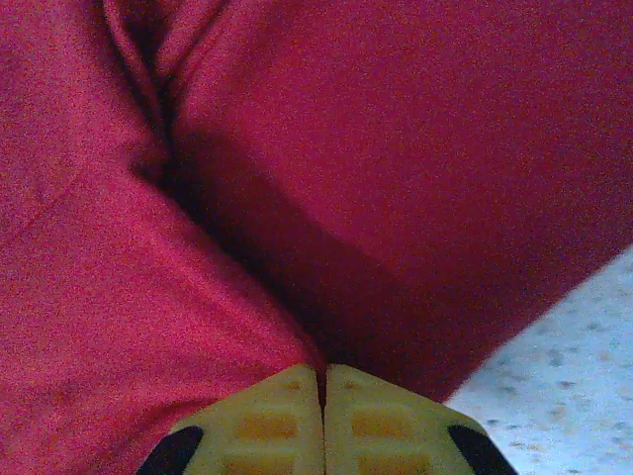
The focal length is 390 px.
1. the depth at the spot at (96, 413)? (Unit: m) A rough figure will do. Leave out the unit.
0.14
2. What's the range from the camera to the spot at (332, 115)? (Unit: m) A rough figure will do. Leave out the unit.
0.11
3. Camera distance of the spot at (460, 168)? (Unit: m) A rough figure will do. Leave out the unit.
0.10
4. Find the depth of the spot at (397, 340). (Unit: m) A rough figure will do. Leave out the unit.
0.11
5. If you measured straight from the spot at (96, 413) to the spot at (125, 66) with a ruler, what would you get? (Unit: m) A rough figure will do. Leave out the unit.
0.12
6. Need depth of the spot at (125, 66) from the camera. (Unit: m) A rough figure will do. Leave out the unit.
0.12
